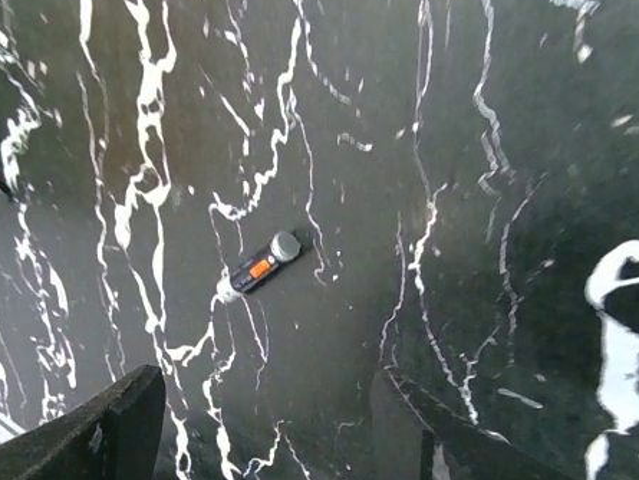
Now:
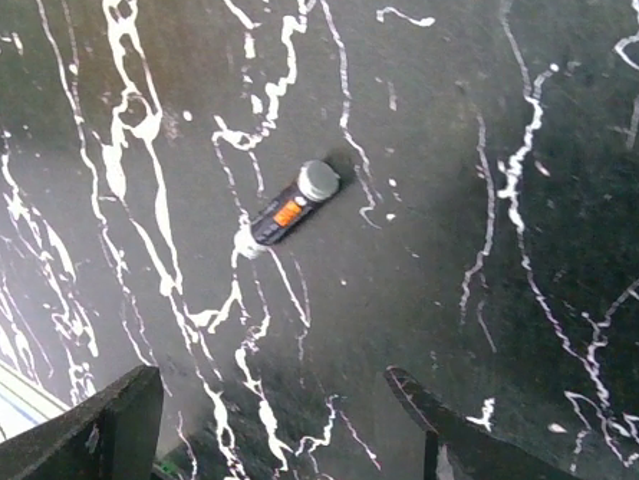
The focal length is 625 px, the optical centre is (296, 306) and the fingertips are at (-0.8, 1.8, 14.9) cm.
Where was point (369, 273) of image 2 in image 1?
[316, 319]
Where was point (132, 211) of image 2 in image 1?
[132, 260]
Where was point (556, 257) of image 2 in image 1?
[444, 313]
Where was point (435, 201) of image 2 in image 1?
[367, 269]
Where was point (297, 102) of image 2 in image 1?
[276, 189]
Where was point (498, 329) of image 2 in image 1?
[405, 365]
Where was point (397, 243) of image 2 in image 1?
[338, 297]
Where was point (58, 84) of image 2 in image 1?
[86, 153]
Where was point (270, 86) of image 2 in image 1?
[258, 176]
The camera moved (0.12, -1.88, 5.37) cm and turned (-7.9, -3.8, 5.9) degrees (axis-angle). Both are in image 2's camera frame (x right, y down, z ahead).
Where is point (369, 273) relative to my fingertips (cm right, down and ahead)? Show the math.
In image 1: (316, 319)
Lens distortion: small
Corrected for the turn = (316, 319) rotated by (7.9, 3.8, -5.9) degrees = (355, 228)
Shift in y = 228 - 273 = -45 px
Pixels from centre = 228 - 306 = -78 px
Depth = (focal length × move down - pixels from centre × move ahead) / shift = (625 × (-1.88) - (-78) × 5.37) / (-45) = (-1175 - (-418.86)) / (-45) = -756.14 / (-45) = 16.8 cm
Right of the camera = (x - centre x) × depth / focal length = (369 - 296) × 16.8 / 625 = 2.0 cm
Down from the camera = (y - centre y) × depth / focal length = (273 - 306) × 16.8 / 625 = -0.9 cm
Offset = (right, down, depth) - fingertips = (2.0, -0.9, 16.8) - (-0.8, 1.8, 14.9) = (2.8, -2.7, 1.9) cm
Would closing now pinch that exact spot? no
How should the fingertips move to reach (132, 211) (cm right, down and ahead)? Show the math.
In image 1: (132, 260)
Lens distortion: small
Corrected for the turn = (132, 260) rotated by (7.9, 3.8, -5.9) degrees = (165, 189)
Shift in x = 165 - 132 = 33 px
Pixels from centre = 165 - 296 = -131 px
Depth = (focal length × move right - pixels from centre × move ahead) / shift = (625 × 0.12 - (-131) × 5.37) / 33 = (75 - (-703.47)) / 33 = 778.47 / 33 = 23.6 cm
Right of the camera = (x - centre x) × depth / focal length = (132 - 296) × 23.6 / 625 = -6.2 cm
Down from the camera = (y - centre y) × depth / focal length = (211 - 306) × 23.6 / 625 = -3.6 cm
Offset = (right, down, depth) - fingertips = (-6.2, -3.6, 23.6) - (-0.8, 1.8, 14.9) = (-5.4, -5.4, 8.7) cm
Would closing now pinch that exact spot? no
